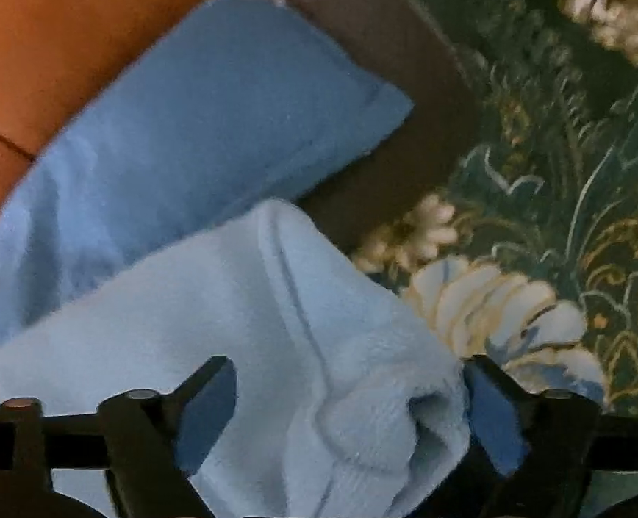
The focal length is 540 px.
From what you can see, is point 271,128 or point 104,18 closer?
point 271,128

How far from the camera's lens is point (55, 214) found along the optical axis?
372 mm

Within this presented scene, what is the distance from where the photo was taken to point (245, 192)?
31.2cm

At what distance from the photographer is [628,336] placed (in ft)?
0.991

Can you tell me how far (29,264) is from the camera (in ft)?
1.202

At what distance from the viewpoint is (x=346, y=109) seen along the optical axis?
0.313 m

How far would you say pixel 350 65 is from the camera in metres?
0.318

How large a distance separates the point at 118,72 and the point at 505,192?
0.316 metres

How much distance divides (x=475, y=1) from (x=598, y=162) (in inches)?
7.49

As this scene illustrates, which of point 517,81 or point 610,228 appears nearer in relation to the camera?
point 610,228

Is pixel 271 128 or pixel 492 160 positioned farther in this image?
pixel 492 160

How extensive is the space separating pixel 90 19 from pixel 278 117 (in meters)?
0.194

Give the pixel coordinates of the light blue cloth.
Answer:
[238,313]

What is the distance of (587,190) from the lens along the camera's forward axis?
34.4 cm

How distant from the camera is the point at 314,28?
0.325 meters

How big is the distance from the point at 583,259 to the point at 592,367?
7.2 centimetres

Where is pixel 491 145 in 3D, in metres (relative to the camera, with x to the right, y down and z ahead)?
(0.126, -0.083, 0.382)

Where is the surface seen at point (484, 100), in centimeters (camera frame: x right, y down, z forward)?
(12.7, -12.2, 39.7)
